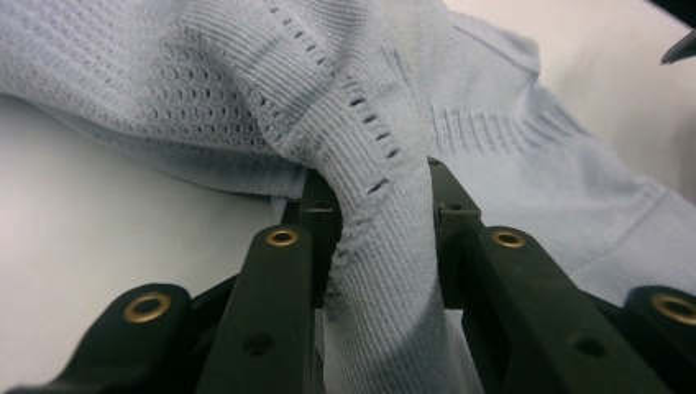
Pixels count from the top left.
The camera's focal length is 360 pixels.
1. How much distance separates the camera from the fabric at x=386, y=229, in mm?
72 millimeters
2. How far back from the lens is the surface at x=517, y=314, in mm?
54 millimeters
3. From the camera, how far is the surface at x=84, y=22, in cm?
9.2 centimeters
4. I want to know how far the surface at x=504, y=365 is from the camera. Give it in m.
0.060 meters
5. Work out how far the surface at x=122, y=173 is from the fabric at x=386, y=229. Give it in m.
0.089 meters
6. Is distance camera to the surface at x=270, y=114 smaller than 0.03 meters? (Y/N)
N
